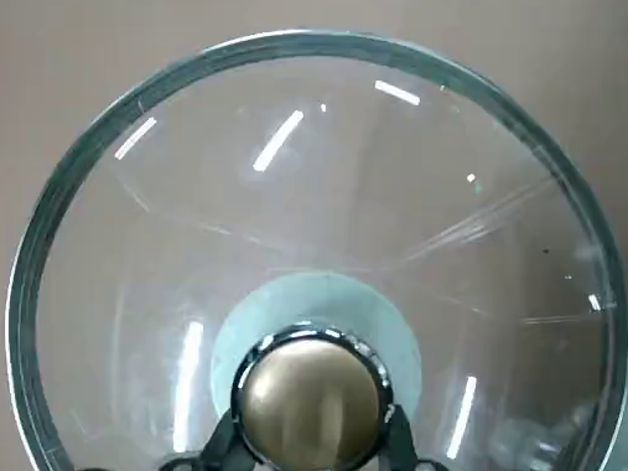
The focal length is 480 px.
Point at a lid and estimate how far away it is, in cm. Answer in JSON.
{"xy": [152, 301], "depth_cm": 19.9}
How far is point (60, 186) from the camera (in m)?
0.165
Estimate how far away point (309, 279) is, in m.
0.139
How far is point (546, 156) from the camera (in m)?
0.169
